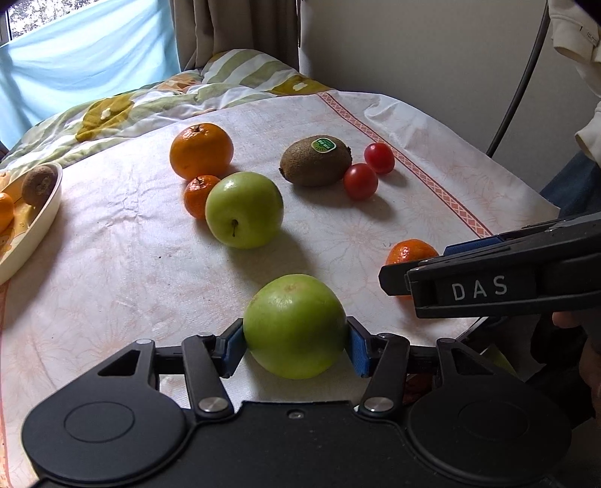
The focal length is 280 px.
Q: I need to know: is the spot at pixel <456, 76> nearer the camera than the spot at pixel <107, 371> is?
a. Yes
b. No
A: b. No
Q: please estimate depth for the spot at pixel <445, 171>
a. 55.8cm
b. 25.8cm
c. 12.0cm
A: b. 25.8cm
Q: The spot at pixel <432, 320> — depth?
a. 34.5cm
b. 16.9cm
A: b. 16.9cm
Q: Which is farther out, the spot at pixel <449, 300> or the spot at pixel <334, 173>?
a. the spot at pixel <449, 300>
b. the spot at pixel <334, 173>
A: b. the spot at pixel <334, 173>
Q: The spot at pixel <449, 300> is how far from the spot at pixel <378, 225>?
a. 7.3cm
b. 14.4cm
A: b. 14.4cm
Q: Range to the spot at pixel <378, 225>?
a. 12.7cm
b. 38.8cm
c. 22.2cm
d. 7.2cm
A: c. 22.2cm
